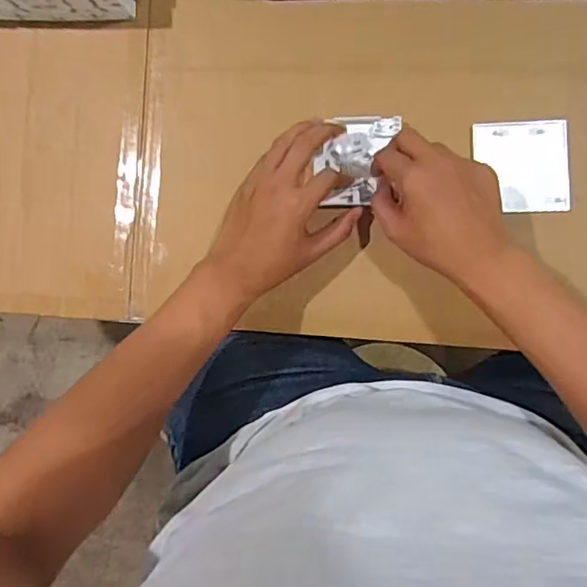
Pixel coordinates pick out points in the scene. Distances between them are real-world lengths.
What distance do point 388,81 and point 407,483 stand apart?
0.444 metres

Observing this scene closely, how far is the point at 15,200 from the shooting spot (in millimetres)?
602

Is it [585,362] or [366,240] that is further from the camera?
[366,240]

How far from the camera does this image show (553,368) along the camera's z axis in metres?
0.392

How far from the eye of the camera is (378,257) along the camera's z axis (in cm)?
53.6

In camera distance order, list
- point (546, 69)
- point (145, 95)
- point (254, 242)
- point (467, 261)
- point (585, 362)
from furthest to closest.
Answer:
point (145, 95) > point (546, 69) > point (254, 242) > point (467, 261) > point (585, 362)

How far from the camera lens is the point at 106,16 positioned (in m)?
0.561

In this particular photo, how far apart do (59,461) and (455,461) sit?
0.851ft

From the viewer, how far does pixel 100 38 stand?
58.1 cm

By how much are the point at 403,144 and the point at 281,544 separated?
34.4 cm

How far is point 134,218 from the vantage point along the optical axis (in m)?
0.580

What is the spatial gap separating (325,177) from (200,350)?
0.591 feet

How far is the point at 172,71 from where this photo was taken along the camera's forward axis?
22.30 inches

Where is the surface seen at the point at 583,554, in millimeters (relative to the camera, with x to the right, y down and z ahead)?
(131, 116, 253)

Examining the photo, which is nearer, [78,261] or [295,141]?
[295,141]

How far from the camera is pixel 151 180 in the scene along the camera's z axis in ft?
1.892

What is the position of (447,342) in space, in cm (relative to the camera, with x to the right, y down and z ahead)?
(14.7, 4.5, 52.1)

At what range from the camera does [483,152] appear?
20.13 inches

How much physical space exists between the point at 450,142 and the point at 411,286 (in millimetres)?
180

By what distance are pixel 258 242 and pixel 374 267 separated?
0.434 feet

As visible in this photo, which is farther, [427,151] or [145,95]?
[145,95]

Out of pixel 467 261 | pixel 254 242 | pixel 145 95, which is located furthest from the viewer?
pixel 145 95

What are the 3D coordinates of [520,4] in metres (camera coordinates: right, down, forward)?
(0.221, -0.280, 0.504)
